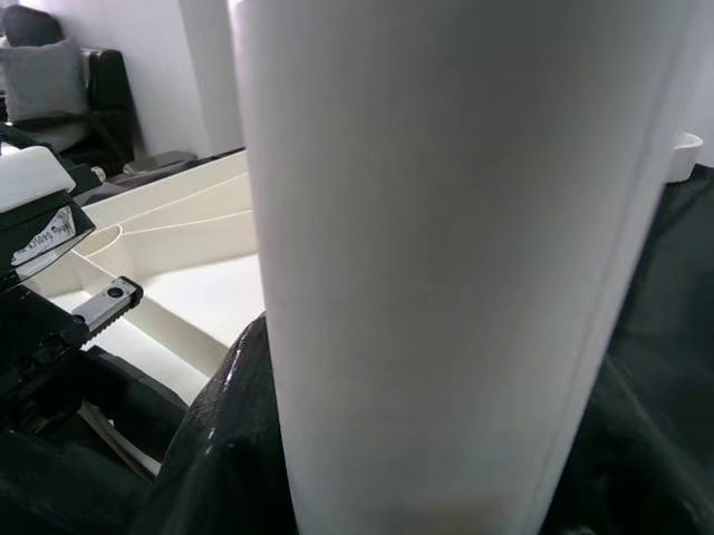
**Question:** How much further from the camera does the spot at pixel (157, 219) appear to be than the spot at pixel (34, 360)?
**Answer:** approx. 17.4 cm

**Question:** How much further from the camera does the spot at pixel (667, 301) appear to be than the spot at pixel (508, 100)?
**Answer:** approx. 18.9 cm

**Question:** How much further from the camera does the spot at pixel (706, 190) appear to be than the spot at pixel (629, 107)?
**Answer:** approx. 31.9 cm

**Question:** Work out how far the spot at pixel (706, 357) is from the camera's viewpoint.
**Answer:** approx. 19.5 cm

